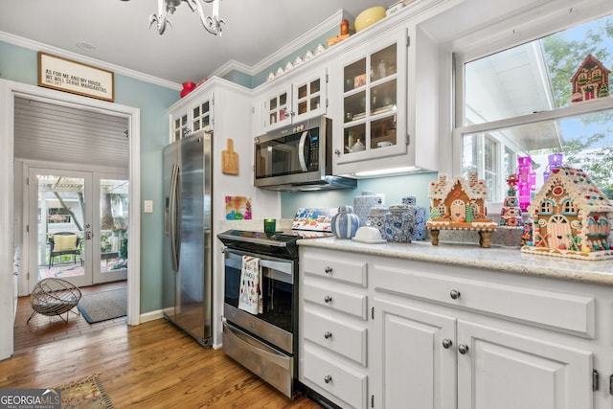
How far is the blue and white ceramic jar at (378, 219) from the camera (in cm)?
172.2
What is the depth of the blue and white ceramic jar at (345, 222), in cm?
182.0
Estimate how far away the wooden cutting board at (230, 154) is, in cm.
249.6
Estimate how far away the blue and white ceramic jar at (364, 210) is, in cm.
198.2
